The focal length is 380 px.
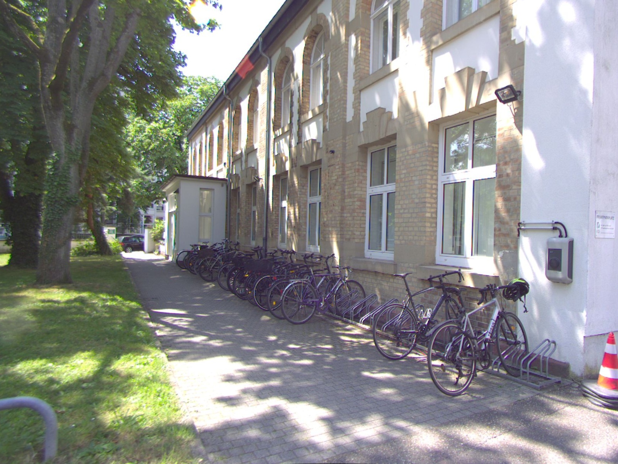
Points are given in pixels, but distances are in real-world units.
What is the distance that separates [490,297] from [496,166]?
1.83 metres

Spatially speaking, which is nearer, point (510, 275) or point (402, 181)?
point (510, 275)

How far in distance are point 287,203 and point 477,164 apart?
19.7 ft

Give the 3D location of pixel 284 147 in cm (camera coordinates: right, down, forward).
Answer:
(-72, -247, 1162)

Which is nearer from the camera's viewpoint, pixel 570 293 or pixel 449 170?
pixel 570 293

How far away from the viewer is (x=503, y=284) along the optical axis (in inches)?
174

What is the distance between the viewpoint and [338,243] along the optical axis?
27.6ft

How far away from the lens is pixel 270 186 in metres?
12.5

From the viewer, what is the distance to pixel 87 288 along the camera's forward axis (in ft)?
27.0

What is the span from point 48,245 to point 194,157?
1792cm

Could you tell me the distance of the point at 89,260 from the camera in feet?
53.9

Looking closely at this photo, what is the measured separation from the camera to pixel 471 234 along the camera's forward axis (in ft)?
18.6

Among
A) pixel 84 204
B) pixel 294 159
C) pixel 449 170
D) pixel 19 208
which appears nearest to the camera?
pixel 449 170

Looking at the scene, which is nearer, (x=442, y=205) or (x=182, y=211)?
(x=442, y=205)

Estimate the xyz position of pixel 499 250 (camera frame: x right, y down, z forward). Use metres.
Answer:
(2.54, 0.23, 4.89)

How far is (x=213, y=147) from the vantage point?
19.9 m

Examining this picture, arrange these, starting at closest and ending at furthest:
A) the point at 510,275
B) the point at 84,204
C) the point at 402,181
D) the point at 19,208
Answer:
the point at 510,275 → the point at 402,181 → the point at 19,208 → the point at 84,204

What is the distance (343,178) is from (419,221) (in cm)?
265

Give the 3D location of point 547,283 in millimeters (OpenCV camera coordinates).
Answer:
(2728, 563, 4164)

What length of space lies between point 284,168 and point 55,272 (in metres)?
6.18

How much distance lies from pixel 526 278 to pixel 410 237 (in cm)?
226

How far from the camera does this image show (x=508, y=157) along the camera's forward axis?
482 centimetres

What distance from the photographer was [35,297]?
715 cm
